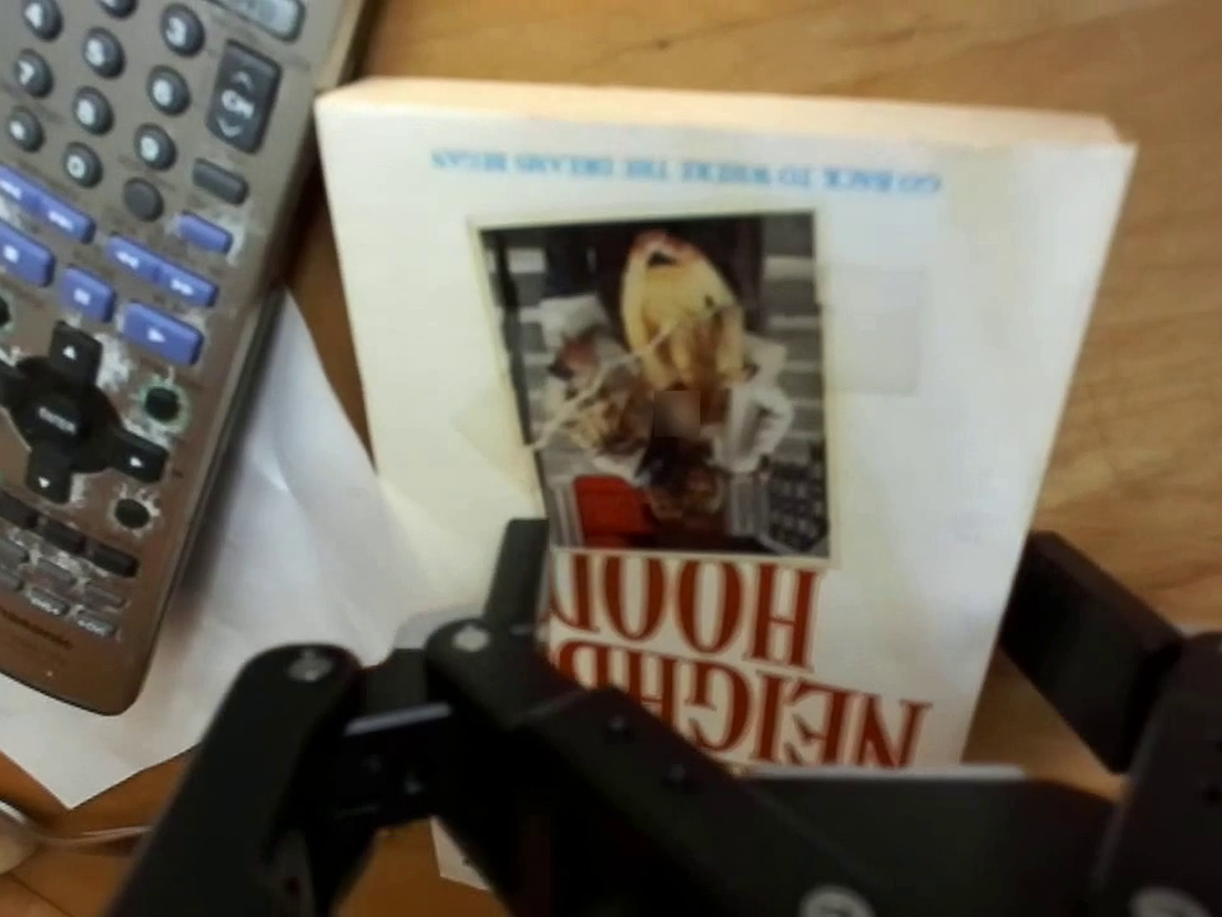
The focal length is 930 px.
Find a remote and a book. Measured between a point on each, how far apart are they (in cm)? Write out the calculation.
Remote: pixel (147, 154), depth ≈ 13.9 cm
Book: pixel (723, 303), depth ≈ 12.7 cm
Difference in the image plane ≈ 8.8 cm
Depth difference = 13.9 - 12.7 = 1.2 cm
Straight-line distance = √(difference in the image plane² + depth difference²) = √(8.8² + 1.2²) = 8.9 cm
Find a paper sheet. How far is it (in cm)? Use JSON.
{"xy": [304, 568], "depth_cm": 20.7}
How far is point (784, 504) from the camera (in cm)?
14.3
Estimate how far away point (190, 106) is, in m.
0.135
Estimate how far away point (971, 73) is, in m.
0.124
